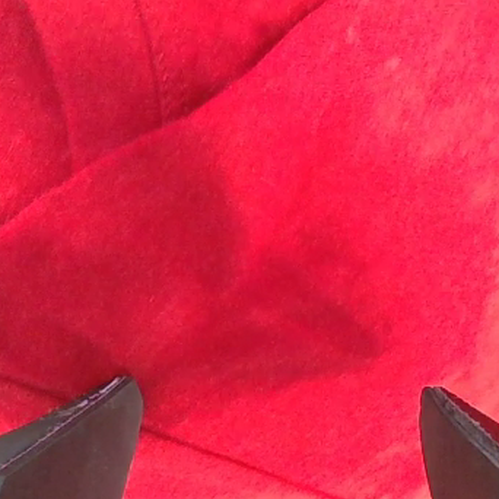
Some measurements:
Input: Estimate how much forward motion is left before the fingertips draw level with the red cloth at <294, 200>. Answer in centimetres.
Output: 2.4 centimetres
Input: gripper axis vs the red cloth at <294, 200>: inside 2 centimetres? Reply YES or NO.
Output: NO
